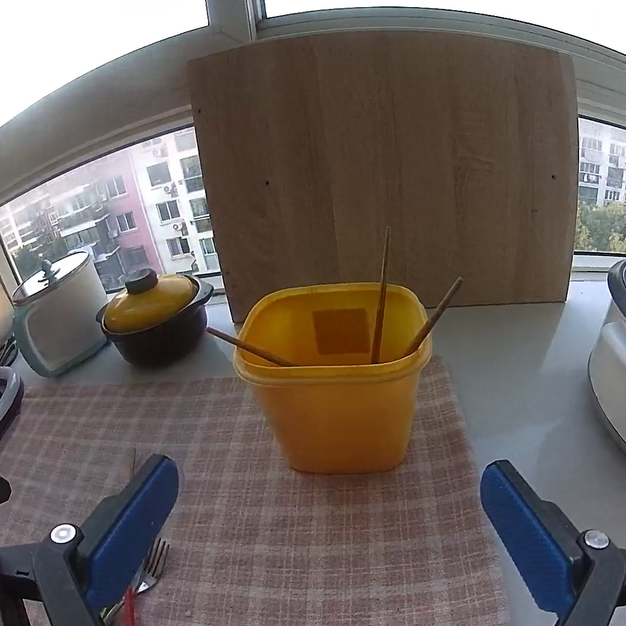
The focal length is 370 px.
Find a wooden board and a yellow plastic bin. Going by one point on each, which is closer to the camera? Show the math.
Wooden board: at (383, 176), depth ≈ 44.0 cm
Yellow plastic bin: at (336, 390), depth ≈ 24.4 cm
Depths: 24.4 < 44.0
Closer to the camera: yellow plastic bin
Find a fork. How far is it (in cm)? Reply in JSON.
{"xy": [153, 563], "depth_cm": 26.1}
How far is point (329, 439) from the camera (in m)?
0.287
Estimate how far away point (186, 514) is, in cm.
30.7
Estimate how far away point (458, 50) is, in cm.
33.4
